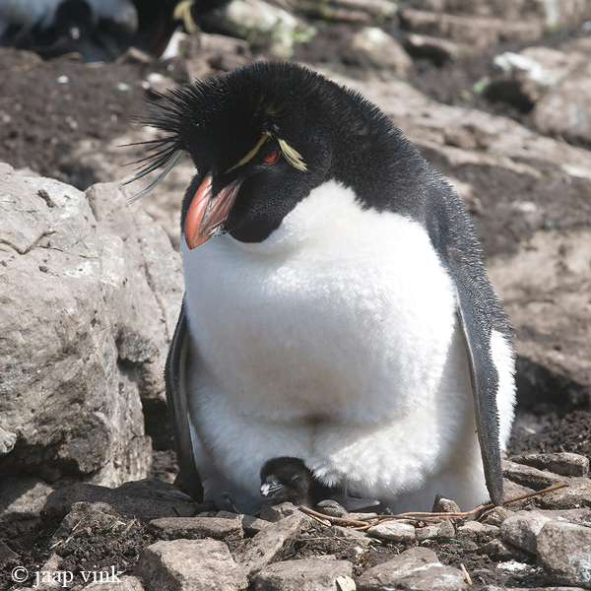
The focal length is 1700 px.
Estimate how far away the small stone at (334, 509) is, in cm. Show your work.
Endpoints: (316, 504), (348, 513)
Actual span ≈ 11.3 cm
Apparent span = √((348 - 316)² + (513 - 504)²) = 33 px
Depth = focal length · actual span / apparent span = 1700 · 11.3 / 33 = 582.1 cm
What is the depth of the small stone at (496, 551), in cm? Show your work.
Endpoints: (479, 549), (516, 555)
Actual span ≈ 11.0 cm
Apparent span = √((516 - 479)² + (555 - 549)²) = 37 px
Depth = focal length · actual span / apparent span = 1700 · 11.0 / 37 = 505.4 cm
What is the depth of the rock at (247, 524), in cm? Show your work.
Endpoints: (216, 514), (267, 527)
Actual span ≈ 16.8 cm
Apparent span = √((267 - 216)² + (527 - 514)²) = 53 px
Depth = focal length · actual span / apparent span = 1700 · 16.8 / 53 = 538.9 cm
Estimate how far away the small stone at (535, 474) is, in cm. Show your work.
Endpoints: (502, 464), (567, 482)
Actual span ≈ 26.2 cm
Apparent span = √((567 - 502)² + (482 - 464)²) = 67 px
Depth = focal length · actual span / apparent span = 1700 · 26.2 / 67 = 664.8 cm
